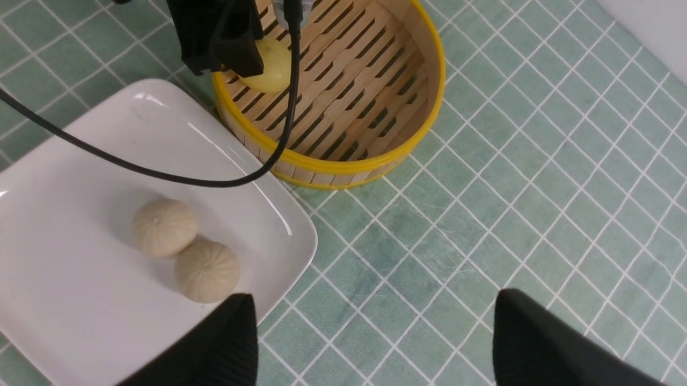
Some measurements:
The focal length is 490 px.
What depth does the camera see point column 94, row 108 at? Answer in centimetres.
44.1 cm.
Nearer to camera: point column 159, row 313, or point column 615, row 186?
Point column 159, row 313.
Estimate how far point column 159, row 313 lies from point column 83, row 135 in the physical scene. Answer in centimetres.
17.5 cm.
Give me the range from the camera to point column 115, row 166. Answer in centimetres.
44.8 cm.
